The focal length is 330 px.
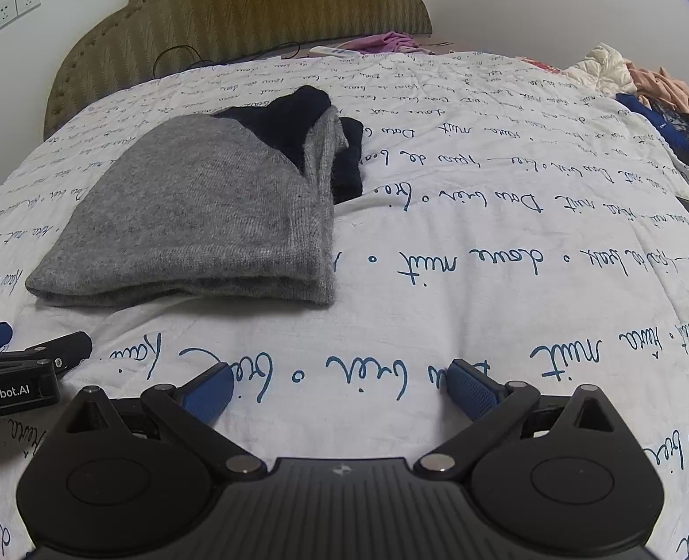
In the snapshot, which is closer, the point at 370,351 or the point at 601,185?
the point at 370,351

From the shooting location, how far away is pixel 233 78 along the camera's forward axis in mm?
531

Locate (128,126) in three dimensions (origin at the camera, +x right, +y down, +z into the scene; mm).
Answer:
(-344, -247, 406)

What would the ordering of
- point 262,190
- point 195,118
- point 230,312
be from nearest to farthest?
point 230,312 < point 262,190 < point 195,118

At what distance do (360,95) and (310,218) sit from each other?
338 mm

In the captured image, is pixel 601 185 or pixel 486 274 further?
pixel 601 185

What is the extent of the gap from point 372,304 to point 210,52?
121.3 cm

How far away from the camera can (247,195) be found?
0.174 metres

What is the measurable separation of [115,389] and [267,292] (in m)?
0.088

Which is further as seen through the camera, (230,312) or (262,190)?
(262,190)

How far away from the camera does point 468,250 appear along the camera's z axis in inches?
6.92

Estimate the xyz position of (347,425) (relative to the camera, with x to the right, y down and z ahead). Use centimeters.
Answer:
(0.1, 5.4, 11.5)

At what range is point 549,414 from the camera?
0.074m

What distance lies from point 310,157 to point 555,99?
0.508 m

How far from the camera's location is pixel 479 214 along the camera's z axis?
0.651 ft

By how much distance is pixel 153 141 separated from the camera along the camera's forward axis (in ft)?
0.812

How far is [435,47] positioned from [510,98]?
1.119 metres

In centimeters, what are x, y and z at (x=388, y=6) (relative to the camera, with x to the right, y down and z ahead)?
(23.8, -148.2, 132.8)

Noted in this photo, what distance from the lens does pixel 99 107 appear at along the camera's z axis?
55.7cm

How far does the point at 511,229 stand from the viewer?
0.613 ft

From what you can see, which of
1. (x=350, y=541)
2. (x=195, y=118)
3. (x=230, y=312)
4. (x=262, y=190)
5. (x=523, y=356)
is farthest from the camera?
(x=195, y=118)

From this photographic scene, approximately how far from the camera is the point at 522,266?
0.535ft

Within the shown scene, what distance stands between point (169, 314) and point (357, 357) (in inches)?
3.73
